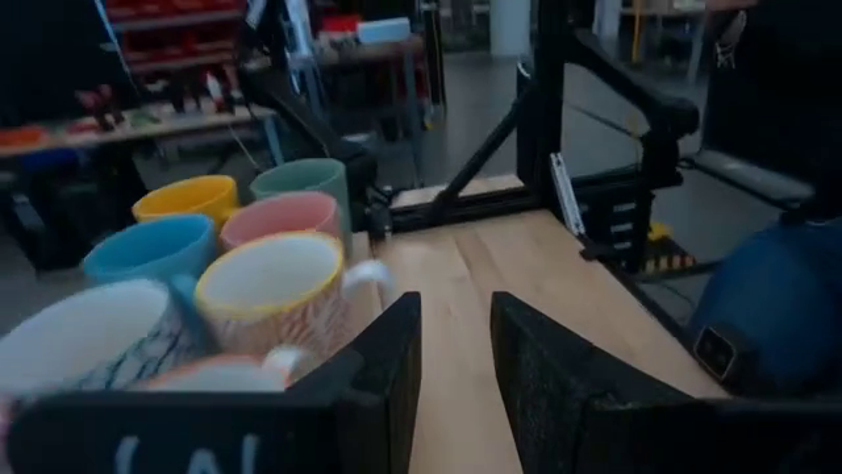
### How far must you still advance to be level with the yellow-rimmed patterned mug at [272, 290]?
4.9 in

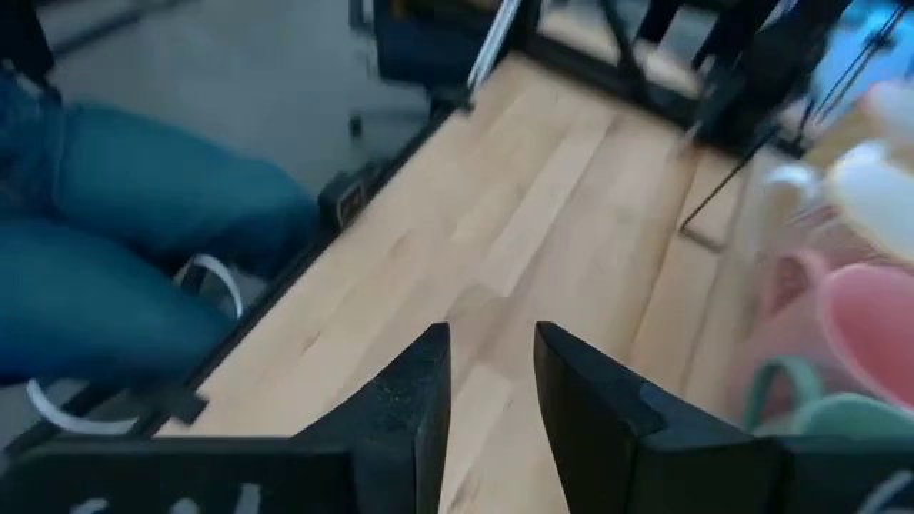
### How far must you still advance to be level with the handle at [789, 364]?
4.8 in

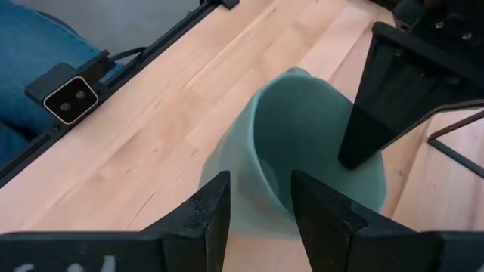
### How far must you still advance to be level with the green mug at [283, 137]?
3.0 in

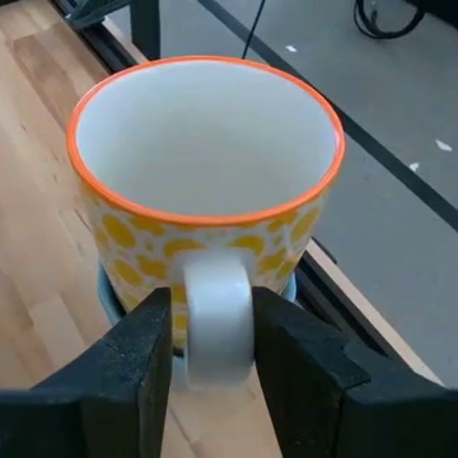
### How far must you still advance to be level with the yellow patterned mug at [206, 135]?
2.3 in

